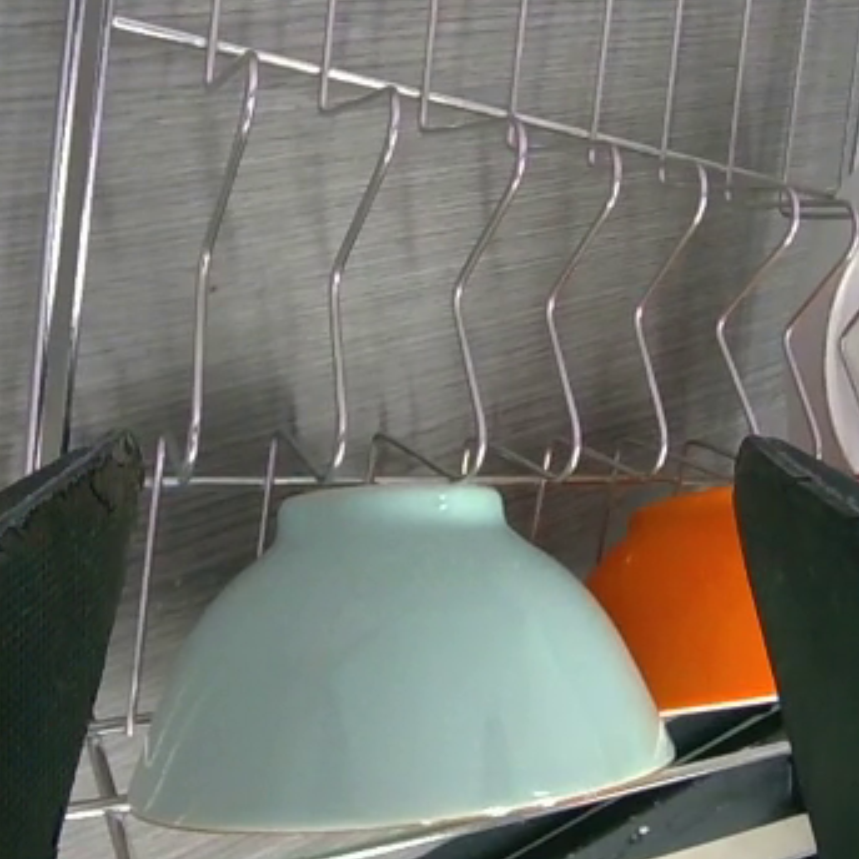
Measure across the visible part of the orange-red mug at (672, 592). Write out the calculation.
True span ≈ 5.3 cm
Opposite edges: (652, 504), (698, 706)
Apparent span = √((698 − 652)² + (706 − 504)²) = 207 px
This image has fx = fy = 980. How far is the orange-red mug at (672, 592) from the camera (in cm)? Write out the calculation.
Depth = focal length × true span / apparent span = 980 × 5.3 / 207 = 25.1 cm
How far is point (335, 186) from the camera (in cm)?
28.5
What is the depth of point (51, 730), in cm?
11.3
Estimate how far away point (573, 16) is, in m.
0.32
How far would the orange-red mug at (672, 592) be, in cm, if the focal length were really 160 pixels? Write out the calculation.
Depth = focal length × true span / apparent span = 160 × 5.3 / 207 = 4.1 cm
